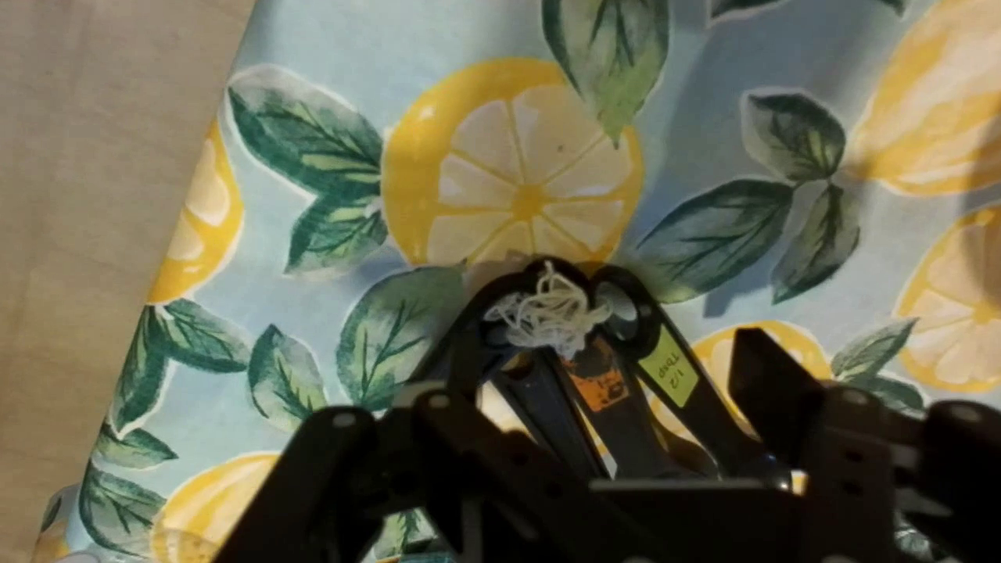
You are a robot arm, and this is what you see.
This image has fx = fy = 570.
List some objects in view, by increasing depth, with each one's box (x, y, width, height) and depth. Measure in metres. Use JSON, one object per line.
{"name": "white string", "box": [485, 261, 127, 99], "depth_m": 0.164}
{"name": "lemon print tablecloth", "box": [35, 0, 966, 563], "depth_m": 0.174}
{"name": "black measuring spoon", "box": [591, 266, 200, 222], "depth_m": 0.185}
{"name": "black measuring spoon", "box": [526, 258, 168, 220], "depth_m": 0.191}

